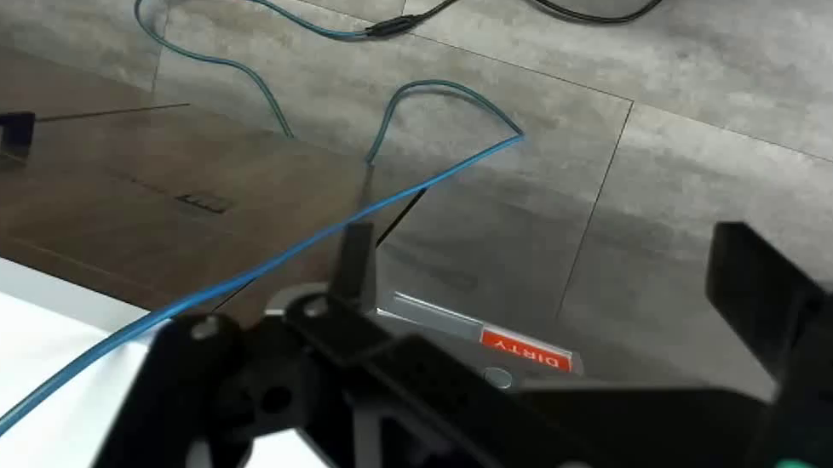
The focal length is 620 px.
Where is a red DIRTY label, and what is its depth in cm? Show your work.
Location: (549, 356)
Edges: (481, 333), (571, 363)
Apparent size = √((571 - 481)² + (363 - 333)²) = 95 px
Real size ≈ 7.8 cm
Depth = focal length · real size / apparent size = 620 · 7.8 / 95 = 50.9 cm
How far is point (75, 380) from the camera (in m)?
0.38
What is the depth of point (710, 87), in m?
1.12
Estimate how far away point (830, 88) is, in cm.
109.7
